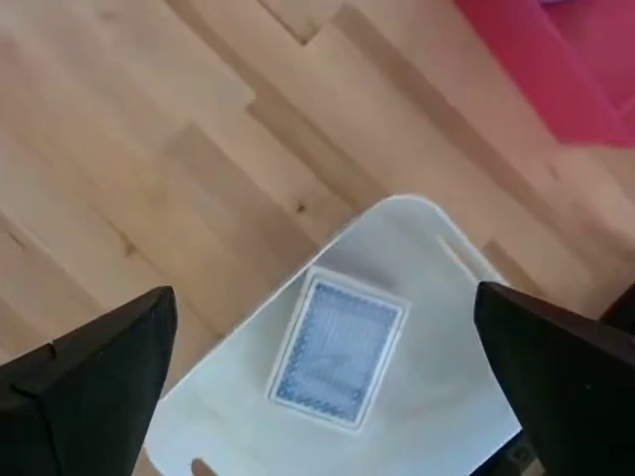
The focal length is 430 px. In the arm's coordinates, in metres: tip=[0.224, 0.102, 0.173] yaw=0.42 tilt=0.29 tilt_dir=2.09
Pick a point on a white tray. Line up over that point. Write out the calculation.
White tray: pixel (430, 384)
Where the gripper would land: (320, 246)
Offset right in the image: about 0.072 m
Offset up in the image: about -0.091 m
Image right, in the arm's axes = (cos(yaw), sin(yaw)) = (cos(0.42), sin(0.42)) = (0.913, 0.408)
Image up, in the arm's axes = (-sin(yaw), cos(yaw)) = (-0.408, 0.913)
Move = offset right * image right + offset up * image up = 0.072 * (0.913, 0.408) + (-0.091) * (-0.408, 0.913) = (0.103, -0.054) m
Goal = tip + move = (0.224, 0.102) + (0.103, -0.054) = (0.327, 0.048) m
Length of the move = sqrt(0.103^2 + (-0.054)^2) = 0.116 m
Lined up to begin with (within 0.02 m)? 0.116 >= 0.02, so no
